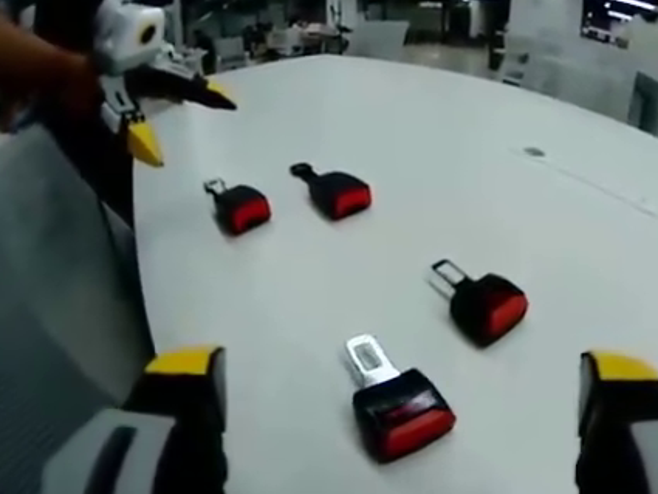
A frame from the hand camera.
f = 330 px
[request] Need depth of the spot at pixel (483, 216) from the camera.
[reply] 0.349 m.
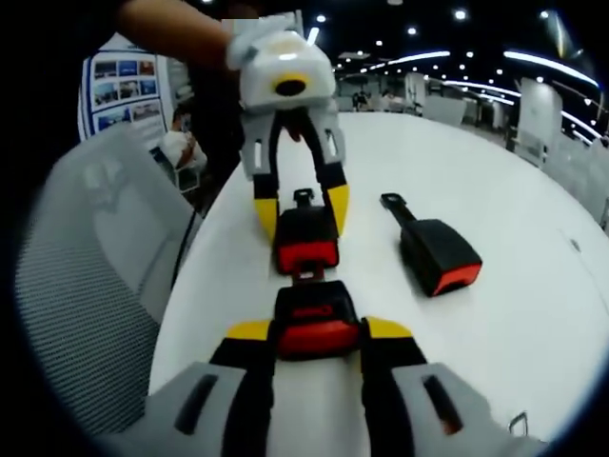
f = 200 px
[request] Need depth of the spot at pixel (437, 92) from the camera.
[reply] 3.728 m.
